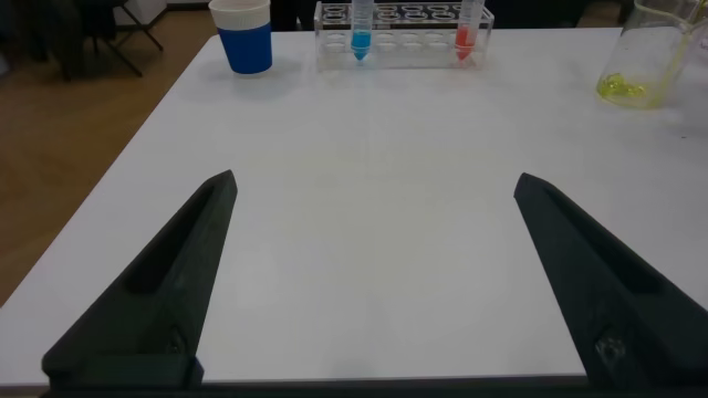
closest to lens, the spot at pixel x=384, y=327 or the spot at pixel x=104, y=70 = the spot at pixel x=384, y=327
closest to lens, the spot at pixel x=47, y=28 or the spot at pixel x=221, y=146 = the spot at pixel x=221, y=146
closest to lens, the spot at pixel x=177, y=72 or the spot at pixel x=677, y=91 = the spot at pixel x=677, y=91
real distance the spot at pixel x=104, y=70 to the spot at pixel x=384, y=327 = 264 centimetres
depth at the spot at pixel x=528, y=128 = 40 centimetres
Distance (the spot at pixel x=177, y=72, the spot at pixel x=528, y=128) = 227 centimetres
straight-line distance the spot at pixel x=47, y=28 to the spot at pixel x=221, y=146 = 227 centimetres
